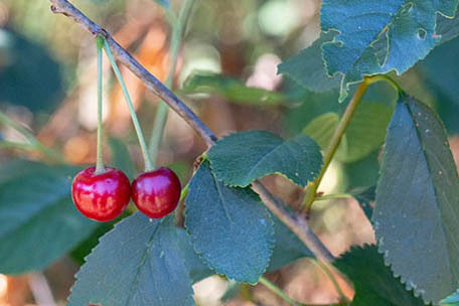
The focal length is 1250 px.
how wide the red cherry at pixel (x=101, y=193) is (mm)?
18 mm

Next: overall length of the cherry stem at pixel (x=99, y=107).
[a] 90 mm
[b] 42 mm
[b] 42 mm

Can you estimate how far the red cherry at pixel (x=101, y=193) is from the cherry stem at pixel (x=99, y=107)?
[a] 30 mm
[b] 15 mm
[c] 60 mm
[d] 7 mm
[a] 30 mm

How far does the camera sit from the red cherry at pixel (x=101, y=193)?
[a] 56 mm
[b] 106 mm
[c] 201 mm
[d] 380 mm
[d] 380 mm

